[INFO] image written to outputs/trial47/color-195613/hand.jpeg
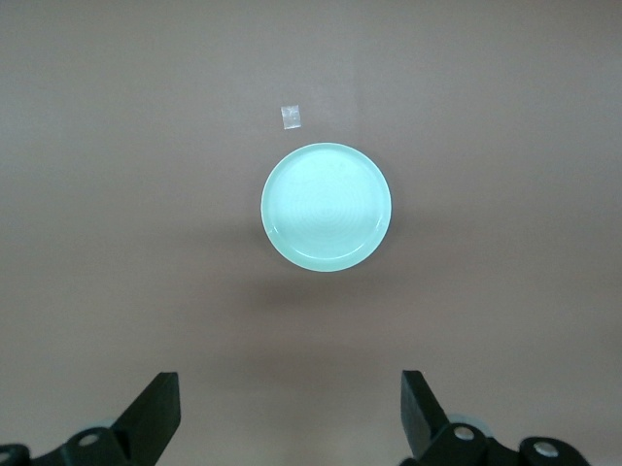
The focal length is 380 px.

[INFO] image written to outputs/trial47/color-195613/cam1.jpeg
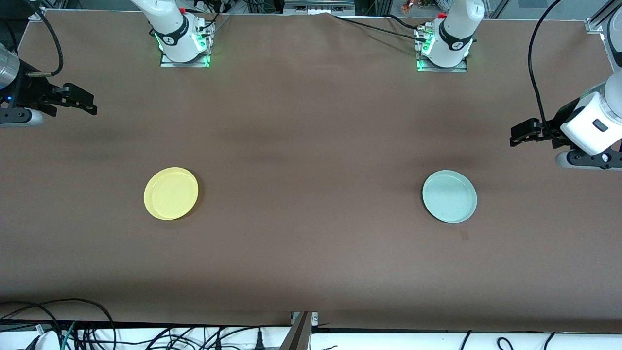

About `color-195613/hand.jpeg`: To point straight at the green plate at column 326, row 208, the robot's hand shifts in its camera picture up.
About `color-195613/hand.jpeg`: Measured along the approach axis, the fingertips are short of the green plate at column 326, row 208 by 390 mm.
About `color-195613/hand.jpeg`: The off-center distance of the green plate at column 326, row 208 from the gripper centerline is 28 mm right.
